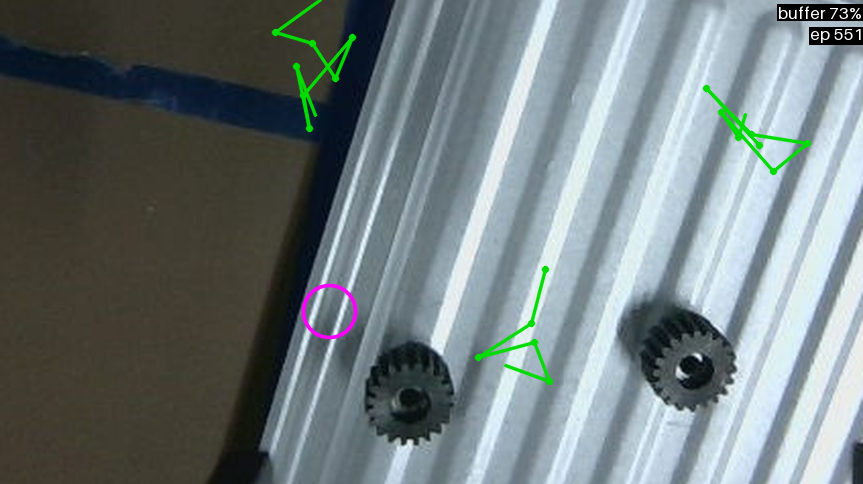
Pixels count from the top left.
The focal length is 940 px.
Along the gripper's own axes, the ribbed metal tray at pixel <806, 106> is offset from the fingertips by 66 millimetres right, 57 millimetres up and 75 millimetres forward.
